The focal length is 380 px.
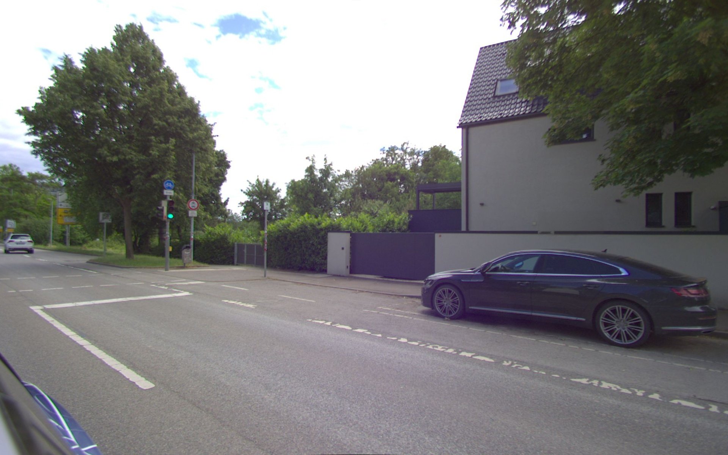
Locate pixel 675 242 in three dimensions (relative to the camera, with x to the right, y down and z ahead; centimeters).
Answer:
(713, 34, 852)

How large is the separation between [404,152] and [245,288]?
6509 centimetres

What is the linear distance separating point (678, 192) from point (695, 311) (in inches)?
393

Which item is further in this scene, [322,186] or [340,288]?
[322,186]

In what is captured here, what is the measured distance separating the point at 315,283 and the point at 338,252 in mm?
2675

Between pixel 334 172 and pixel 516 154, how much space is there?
35.7 meters

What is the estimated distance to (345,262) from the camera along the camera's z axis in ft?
50.3

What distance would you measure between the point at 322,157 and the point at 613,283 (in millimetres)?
42727

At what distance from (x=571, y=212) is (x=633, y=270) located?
9.18 m

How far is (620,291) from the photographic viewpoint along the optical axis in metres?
5.64

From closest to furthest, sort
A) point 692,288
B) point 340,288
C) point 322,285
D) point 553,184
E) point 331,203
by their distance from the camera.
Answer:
1. point 692,288
2. point 340,288
3. point 322,285
4. point 553,184
5. point 331,203

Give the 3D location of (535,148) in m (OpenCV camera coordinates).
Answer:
(6.93, -2.97, 14.80)

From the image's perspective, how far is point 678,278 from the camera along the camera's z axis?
531 centimetres

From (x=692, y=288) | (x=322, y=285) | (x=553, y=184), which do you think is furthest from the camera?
(x=553, y=184)

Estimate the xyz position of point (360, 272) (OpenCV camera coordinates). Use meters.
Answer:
(0.07, 1.79, 15.10)

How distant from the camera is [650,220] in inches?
512

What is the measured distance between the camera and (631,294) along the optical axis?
217 inches

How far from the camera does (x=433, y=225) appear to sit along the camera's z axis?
21.4m

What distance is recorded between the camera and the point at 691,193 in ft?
41.0

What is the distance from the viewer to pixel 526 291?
6.40m

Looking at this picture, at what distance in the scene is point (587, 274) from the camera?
5.94m

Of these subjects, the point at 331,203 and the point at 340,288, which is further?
the point at 331,203

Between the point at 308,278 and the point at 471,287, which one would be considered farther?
the point at 308,278
